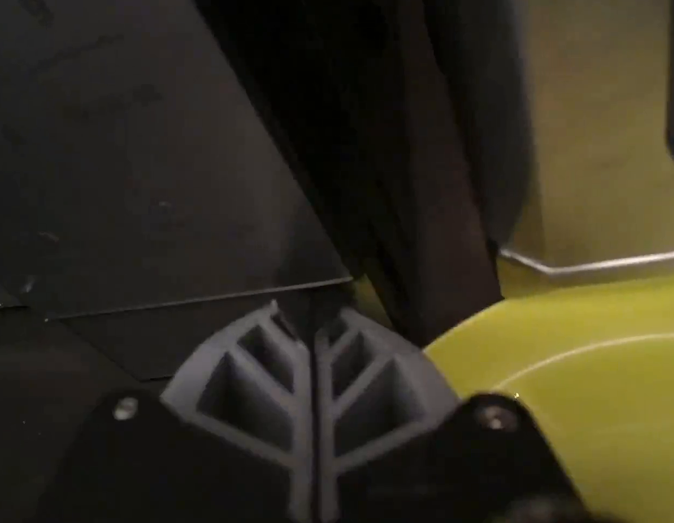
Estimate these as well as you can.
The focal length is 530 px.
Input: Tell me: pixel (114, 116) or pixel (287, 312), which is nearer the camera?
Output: Pixel (114, 116)
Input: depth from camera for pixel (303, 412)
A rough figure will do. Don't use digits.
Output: Three inches
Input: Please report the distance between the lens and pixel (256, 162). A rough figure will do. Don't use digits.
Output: Three inches
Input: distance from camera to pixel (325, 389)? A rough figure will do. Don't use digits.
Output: Four inches
